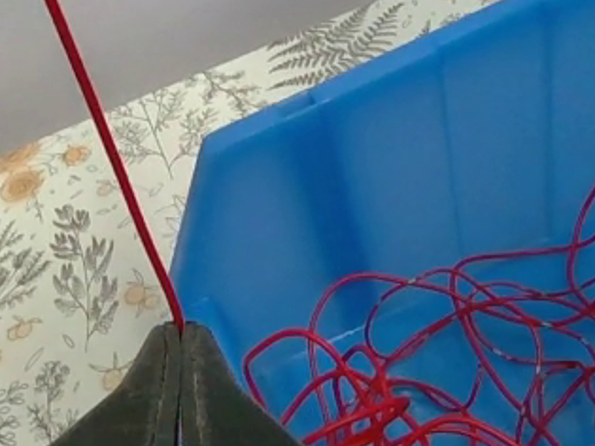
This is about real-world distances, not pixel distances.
Distance (the spot at (95, 27), the spot at (471, 392)): 34.8 cm
the spot at (454, 123) z-depth: 25.9 cm
the spot at (85, 361) behind the spot at (163, 441) (depth): 24.5 cm
the spot at (95, 27) distance from viewpoint: 48.8 cm
the spot at (38, 57) vs the spot at (471, 392) farther: the spot at (38, 57)
est. distance the spot at (163, 441) to the spot at (38, 57): 45.4 cm
